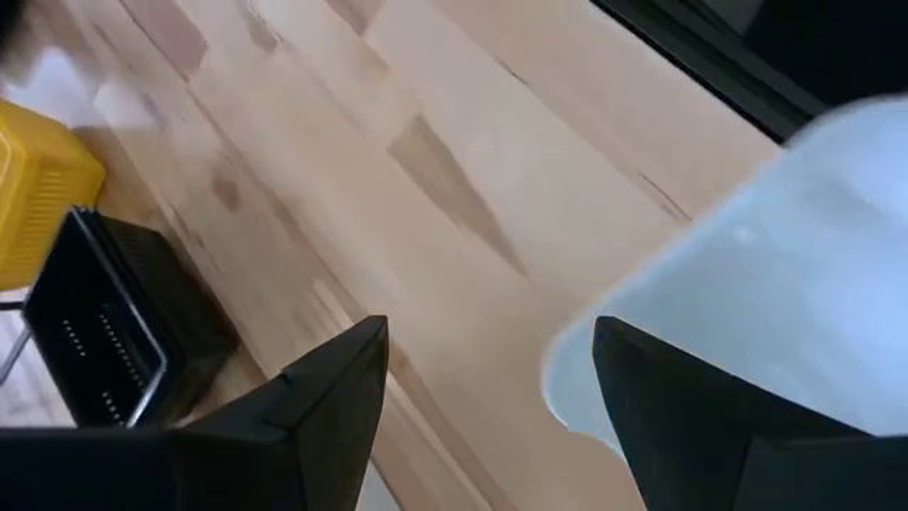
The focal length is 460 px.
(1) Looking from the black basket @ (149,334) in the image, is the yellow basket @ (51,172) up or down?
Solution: up
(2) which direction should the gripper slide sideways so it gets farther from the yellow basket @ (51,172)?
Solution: right
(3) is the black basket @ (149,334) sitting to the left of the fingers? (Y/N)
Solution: Y
